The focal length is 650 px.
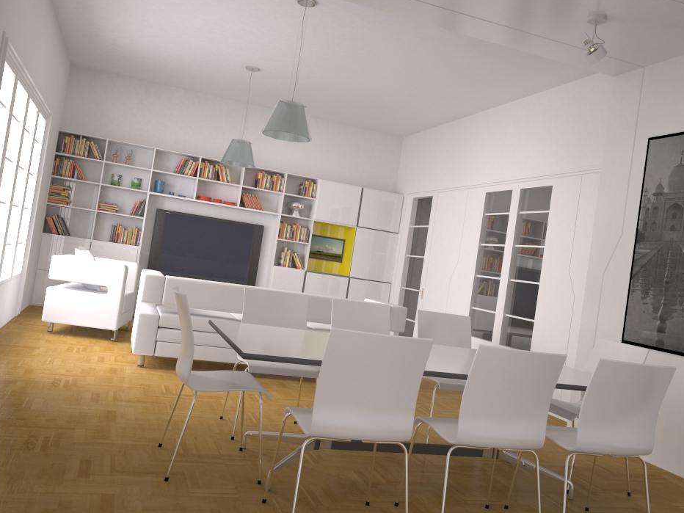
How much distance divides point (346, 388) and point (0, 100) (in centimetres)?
416

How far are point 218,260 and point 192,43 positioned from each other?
355 cm

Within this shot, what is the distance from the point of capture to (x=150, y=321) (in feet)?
19.2

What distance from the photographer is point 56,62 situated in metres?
7.85

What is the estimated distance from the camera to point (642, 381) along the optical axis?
126 inches

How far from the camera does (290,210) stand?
34.3ft

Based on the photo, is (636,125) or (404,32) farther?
(404,32)

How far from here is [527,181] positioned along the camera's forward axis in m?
7.53

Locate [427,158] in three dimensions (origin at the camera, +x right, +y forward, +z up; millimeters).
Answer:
(1335, 10142, 1536)

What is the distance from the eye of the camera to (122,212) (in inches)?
379

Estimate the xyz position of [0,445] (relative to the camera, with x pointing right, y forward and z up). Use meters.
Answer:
(-1.78, 3.39, -0.98)

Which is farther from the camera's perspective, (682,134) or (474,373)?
(682,134)

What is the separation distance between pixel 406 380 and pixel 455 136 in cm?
702

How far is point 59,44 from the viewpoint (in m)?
7.85

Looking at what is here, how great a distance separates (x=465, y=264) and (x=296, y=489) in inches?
243

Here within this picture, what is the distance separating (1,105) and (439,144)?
6.21 metres

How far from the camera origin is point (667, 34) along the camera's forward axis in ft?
16.5

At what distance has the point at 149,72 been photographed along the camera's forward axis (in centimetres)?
920

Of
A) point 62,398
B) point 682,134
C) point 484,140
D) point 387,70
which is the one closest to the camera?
point 62,398

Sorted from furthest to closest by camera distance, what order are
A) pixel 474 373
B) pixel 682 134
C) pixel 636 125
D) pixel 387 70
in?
pixel 387 70 → pixel 636 125 → pixel 682 134 → pixel 474 373

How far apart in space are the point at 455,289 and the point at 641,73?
12.4ft

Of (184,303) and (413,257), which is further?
(413,257)

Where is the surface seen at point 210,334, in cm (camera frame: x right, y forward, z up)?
(-122, 605, -72)
